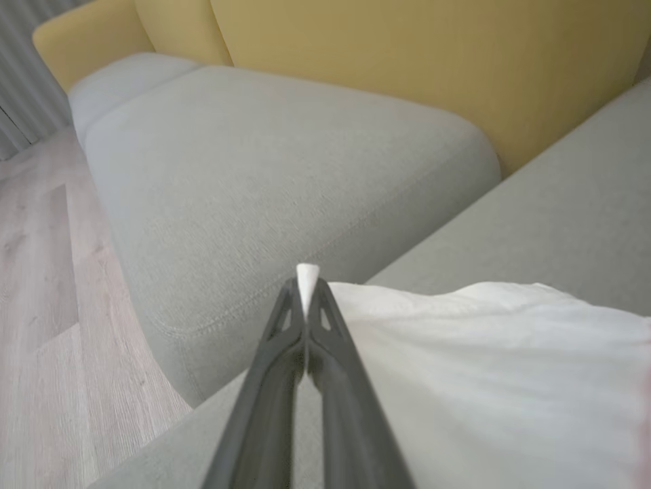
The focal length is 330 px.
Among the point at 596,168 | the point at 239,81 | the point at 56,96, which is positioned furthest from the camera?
the point at 56,96

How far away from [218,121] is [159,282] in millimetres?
418

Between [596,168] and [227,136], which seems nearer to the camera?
[596,168]

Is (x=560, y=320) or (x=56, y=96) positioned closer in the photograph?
(x=560, y=320)

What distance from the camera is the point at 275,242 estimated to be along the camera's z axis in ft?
1.316

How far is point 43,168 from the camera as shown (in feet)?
6.713

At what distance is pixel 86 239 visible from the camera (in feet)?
4.044

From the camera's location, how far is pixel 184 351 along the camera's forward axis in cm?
35.7

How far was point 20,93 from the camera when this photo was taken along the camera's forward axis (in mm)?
2404

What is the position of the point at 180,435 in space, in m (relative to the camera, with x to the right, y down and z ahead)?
(-0.118, 0.156, 0.255)

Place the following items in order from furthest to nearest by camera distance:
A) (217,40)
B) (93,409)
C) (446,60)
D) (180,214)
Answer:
(217,40)
(93,409)
(446,60)
(180,214)

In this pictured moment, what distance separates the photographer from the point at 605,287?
0.764ft

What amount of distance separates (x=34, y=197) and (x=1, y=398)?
4.528 ft

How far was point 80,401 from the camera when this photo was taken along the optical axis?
0.705 m

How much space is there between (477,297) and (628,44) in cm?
57.6

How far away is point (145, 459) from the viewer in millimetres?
244

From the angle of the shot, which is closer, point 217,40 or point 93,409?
point 93,409

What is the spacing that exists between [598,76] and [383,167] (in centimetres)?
37.2

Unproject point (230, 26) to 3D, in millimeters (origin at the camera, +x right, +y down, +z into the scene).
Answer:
(-316, -723, 1097)

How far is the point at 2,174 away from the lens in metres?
2.184

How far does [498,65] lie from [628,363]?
1.489 feet

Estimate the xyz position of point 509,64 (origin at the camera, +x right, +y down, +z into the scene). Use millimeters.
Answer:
(261, -256, 490)

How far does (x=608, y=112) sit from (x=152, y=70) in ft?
5.170
